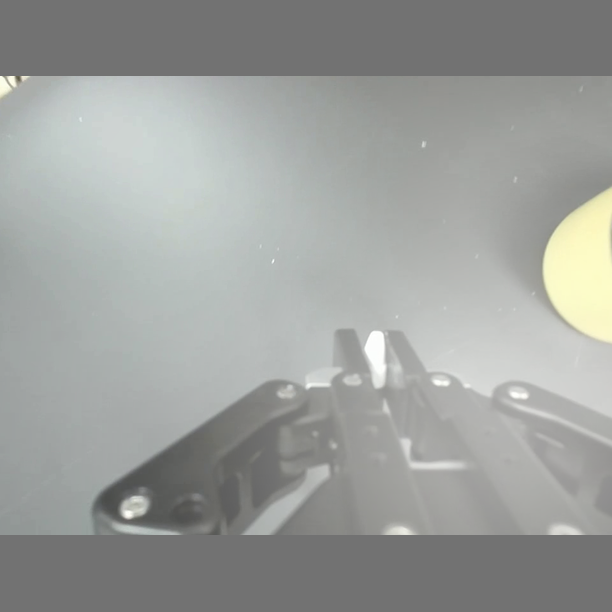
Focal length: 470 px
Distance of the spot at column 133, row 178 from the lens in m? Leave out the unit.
0.31

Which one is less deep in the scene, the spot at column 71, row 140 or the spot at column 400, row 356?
spot at column 400, row 356

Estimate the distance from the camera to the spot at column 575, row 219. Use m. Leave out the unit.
0.26

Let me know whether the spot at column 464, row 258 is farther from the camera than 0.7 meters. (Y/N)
N

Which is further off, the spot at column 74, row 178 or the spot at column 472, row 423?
spot at column 74, row 178

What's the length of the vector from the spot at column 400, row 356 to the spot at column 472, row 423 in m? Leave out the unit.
0.05

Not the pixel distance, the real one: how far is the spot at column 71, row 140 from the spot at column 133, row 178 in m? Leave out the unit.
0.05

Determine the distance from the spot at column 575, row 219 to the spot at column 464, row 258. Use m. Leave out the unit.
0.06

